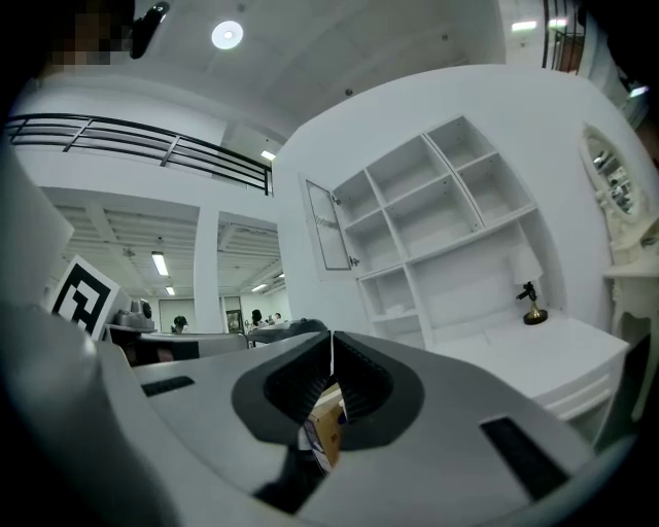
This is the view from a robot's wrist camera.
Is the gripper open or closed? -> Closed, or nearly so
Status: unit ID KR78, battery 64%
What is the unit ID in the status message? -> KR78
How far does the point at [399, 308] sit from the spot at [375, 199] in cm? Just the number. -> 80
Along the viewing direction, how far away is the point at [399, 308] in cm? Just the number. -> 77
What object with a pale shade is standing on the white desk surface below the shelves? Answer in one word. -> Lamp
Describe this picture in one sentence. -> A wide-angle view from a gripper shows a bright white room with a built-in shelving unit and desk, a small lamp, an ornate mirror on the right, and a black-railed balcony above on the left.
